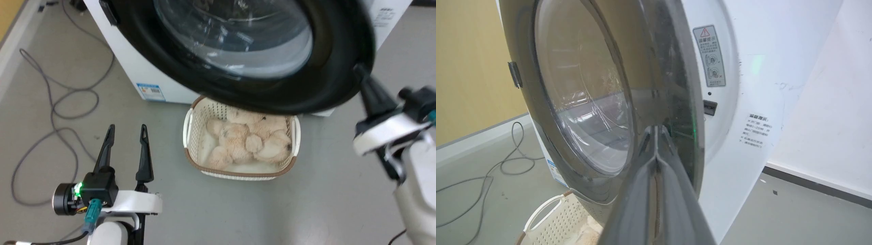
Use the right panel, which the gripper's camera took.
Ranking the warning sticker near (709, 56) and the surface at (746, 222) by depth, the farther comes out as the surface at (746, 222).
Ranking the surface at (837, 106) and the surface at (481, 187) by depth, the farther comes out as the surface at (481, 187).
Ranking the surface at (769, 190) and the surface at (778, 225) by depth, the farther comes out as the surface at (769, 190).
